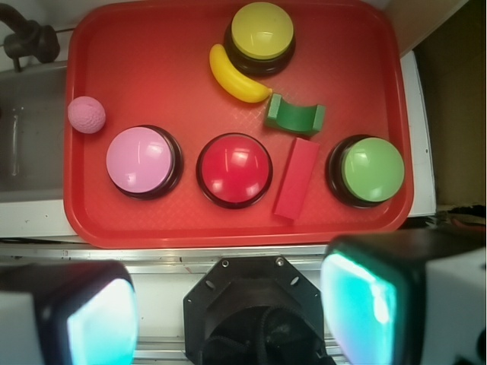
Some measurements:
In the wrist camera image, does the red button seen at 233,166 need to be moved right or left to be at the green button seen at 370,168?
Answer: right
Relative to the banana seen at 235,76, how far left/right, up/down and forward/back is the red bar seen at 297,176, using the camera's directions? Report lengths in cm. Round it.
Answer: right by 7cm, down by 11cm and forward by 1cm
camera fixed. does the pink button seen at 141,160 move left or right to get centred horizontally?
Answer: right
To drag the red button seen at 233,166 across to the banana, does it go up or down in the image?
Answer: up
Based on the image, is the small pink dimpled ball more than 2cm across?
Answer: yes
The red tray seen at 152,68 is the destination. Which way should the green button seen at 370,168 be pushed: left or right?
Answer: left
